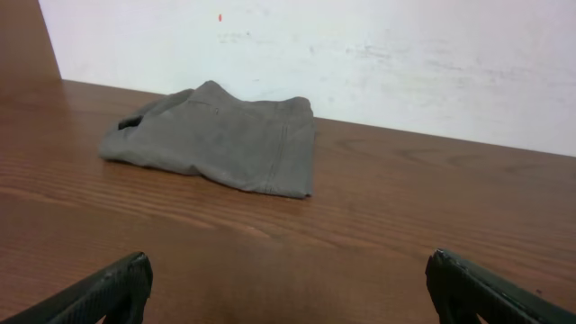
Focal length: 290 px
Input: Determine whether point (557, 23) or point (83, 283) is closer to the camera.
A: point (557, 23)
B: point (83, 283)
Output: B: point (83, 283)
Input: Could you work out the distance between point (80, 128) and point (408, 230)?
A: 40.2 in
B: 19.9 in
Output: B: 19.9 in
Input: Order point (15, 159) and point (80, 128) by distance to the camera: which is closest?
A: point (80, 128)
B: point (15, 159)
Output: B: point (15, 159)
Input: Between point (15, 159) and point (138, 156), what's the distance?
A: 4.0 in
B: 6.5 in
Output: B: 6.5 in
